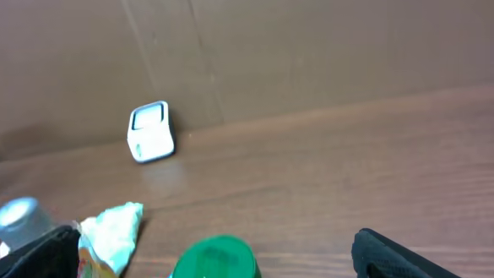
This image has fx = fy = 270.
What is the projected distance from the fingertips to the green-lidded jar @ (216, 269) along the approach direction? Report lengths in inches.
2.8 in
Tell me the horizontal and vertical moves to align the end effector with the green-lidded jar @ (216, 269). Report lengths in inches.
left by 0.2 in, down by 3.9 in
